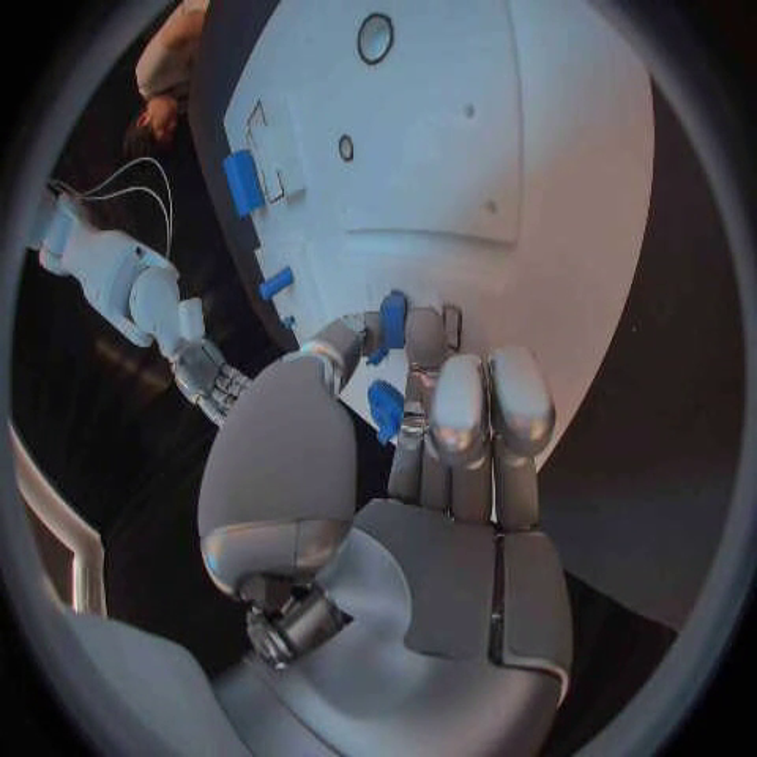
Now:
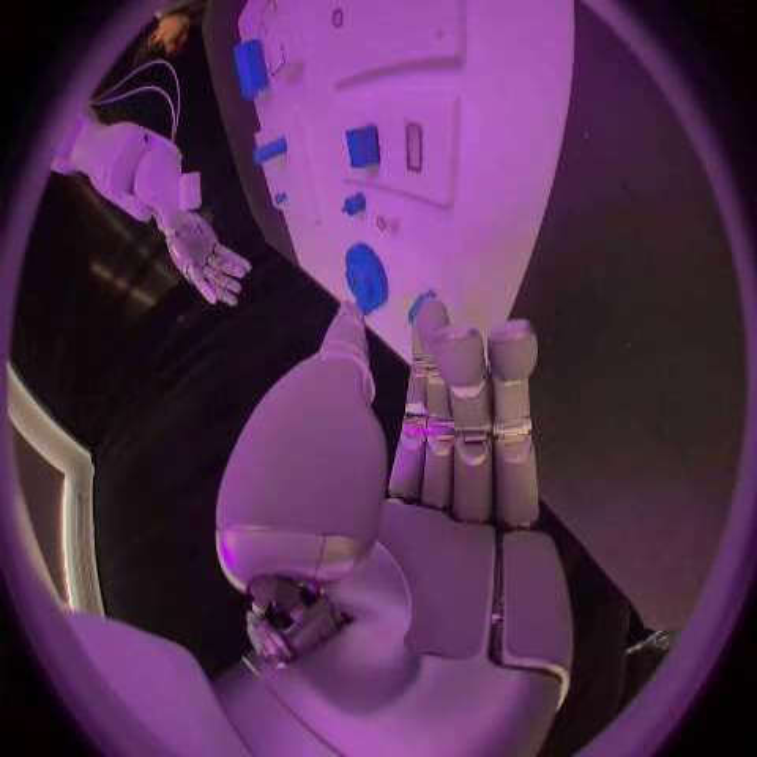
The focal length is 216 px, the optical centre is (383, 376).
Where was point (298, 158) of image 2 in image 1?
[307, 291]
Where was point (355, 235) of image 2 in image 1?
[377, 375]
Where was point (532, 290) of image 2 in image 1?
[564, 451]
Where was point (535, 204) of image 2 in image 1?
[576, 393]
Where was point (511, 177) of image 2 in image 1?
[556, 369]
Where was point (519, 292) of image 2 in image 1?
[553, 452]
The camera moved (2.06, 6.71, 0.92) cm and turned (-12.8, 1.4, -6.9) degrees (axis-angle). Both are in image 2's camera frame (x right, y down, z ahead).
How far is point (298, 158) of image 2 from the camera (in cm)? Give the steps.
Same point in image 1: (307, 291)
Lens distortion: too large to triangulate
Depth by eye ≈ 18.3 cm
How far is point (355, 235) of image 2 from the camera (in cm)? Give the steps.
Same point in image 1: (377, 375)
Lens distortion: too large to triangulate
Depth by eye ≈ 20.7 cm
